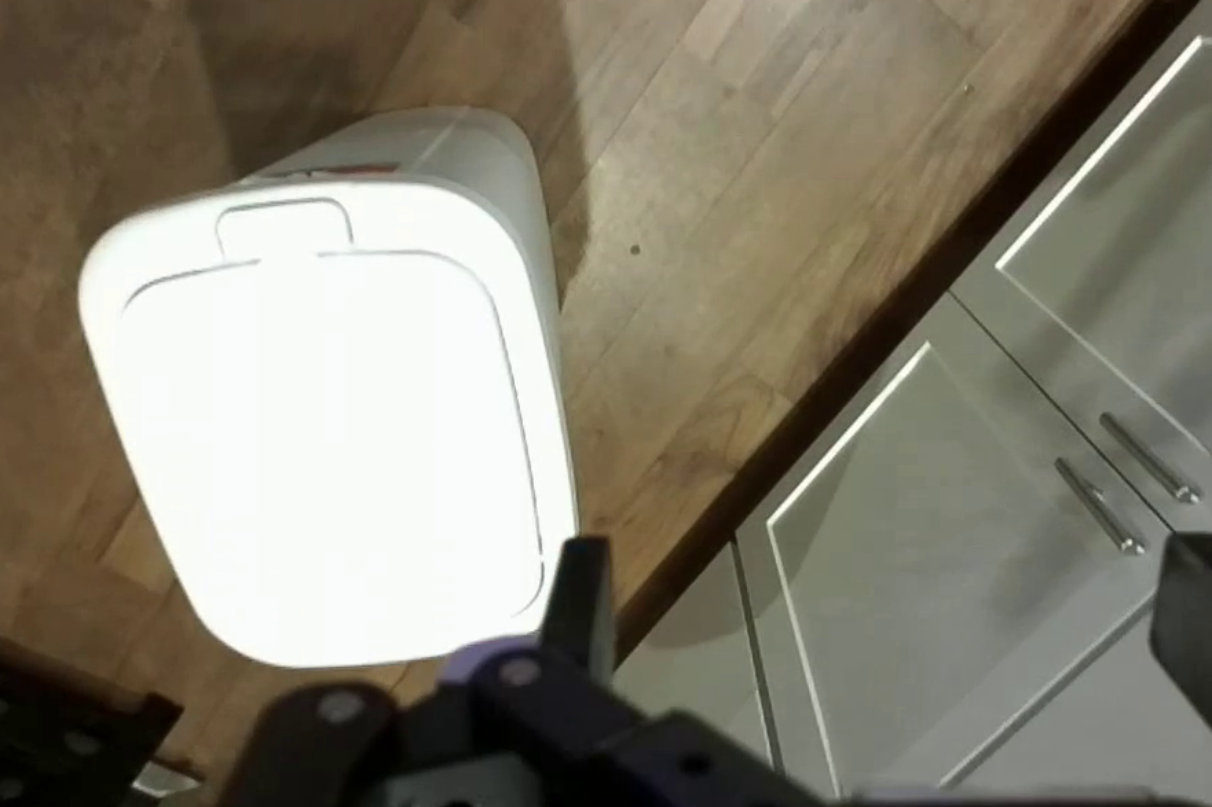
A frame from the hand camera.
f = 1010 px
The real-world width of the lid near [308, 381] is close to 28.7 cm.
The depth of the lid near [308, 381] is 72.5 cm.
